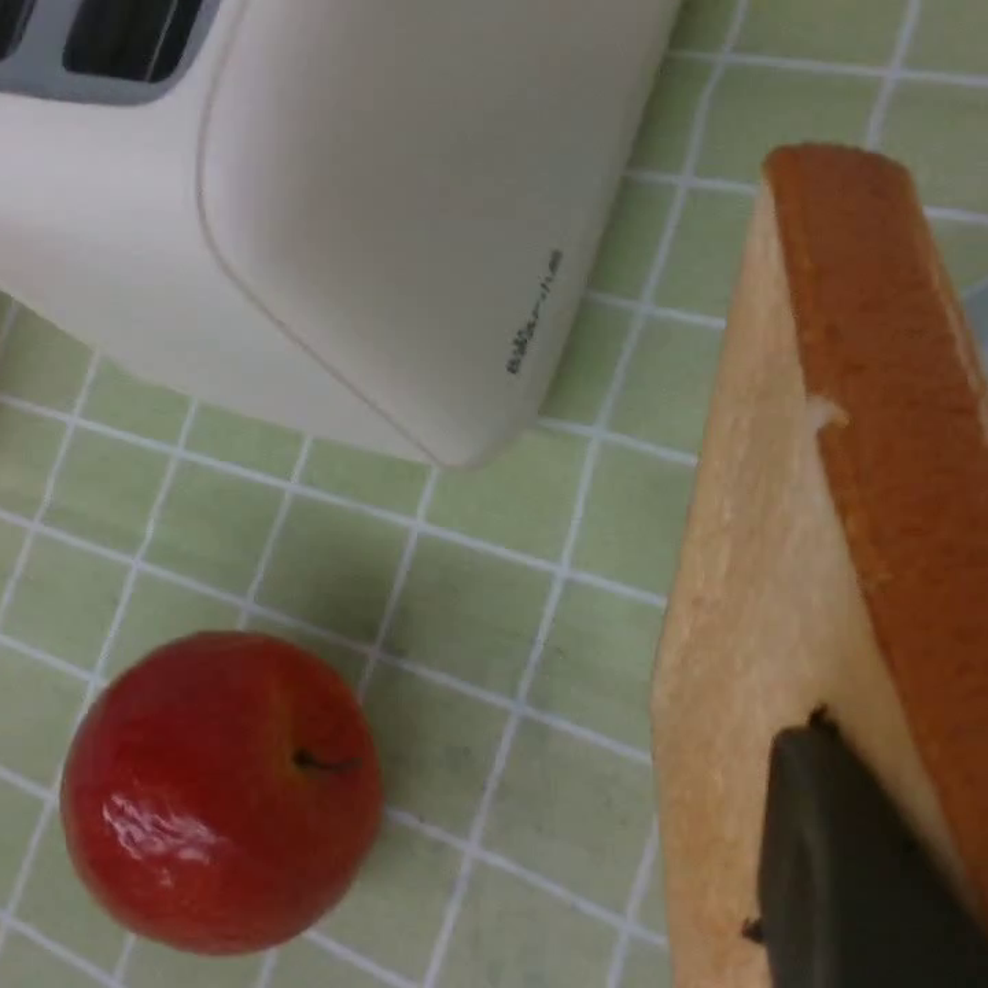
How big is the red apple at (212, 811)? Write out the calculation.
Real span ≈ 8.1 cm
Endpoints: (150, 937), (295, 646)
Apparent span = √((295 - 150)² + (937 - 646)²) = 325 px
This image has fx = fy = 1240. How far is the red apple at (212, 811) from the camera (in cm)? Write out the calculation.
Distance = focal length × real span / apparent span = 1240 × 8.1 / 325 = 30.9 cm
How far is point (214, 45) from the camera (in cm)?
22.7
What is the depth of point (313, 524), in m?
0.40
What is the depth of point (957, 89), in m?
0.34
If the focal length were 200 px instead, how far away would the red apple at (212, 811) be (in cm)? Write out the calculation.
Distance = focal length × real span / apparent span = 200 × 8.1 / 325 = 5.0 cm
